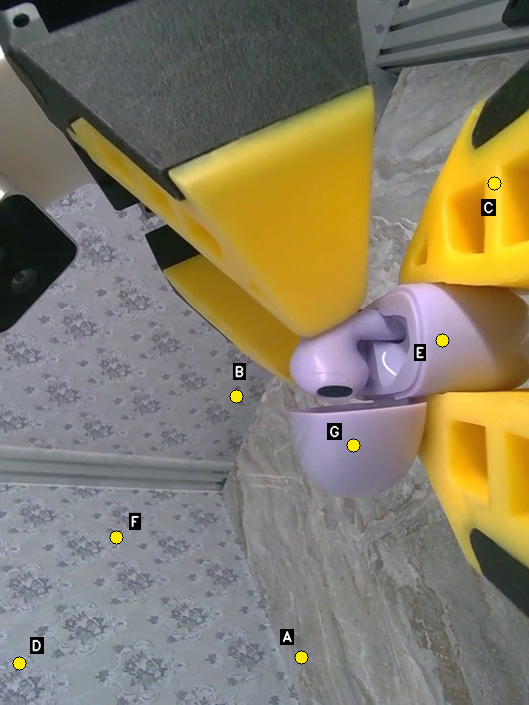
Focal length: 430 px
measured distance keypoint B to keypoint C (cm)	74.4
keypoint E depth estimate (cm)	7.0
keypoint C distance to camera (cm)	6.1
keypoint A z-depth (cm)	50.8
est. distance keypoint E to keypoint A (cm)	56.8
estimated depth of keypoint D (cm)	45.3
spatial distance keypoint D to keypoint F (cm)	20.4
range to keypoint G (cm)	6.8
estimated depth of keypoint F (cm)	64.8
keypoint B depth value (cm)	79.3
